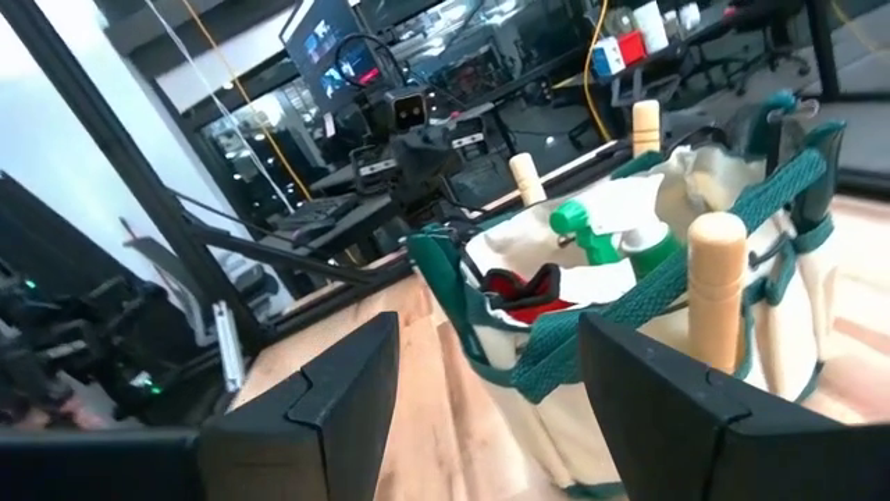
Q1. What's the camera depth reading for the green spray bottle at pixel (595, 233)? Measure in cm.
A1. I'd estimate 22.9 centimeters.

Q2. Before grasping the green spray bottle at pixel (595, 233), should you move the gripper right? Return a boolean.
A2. True

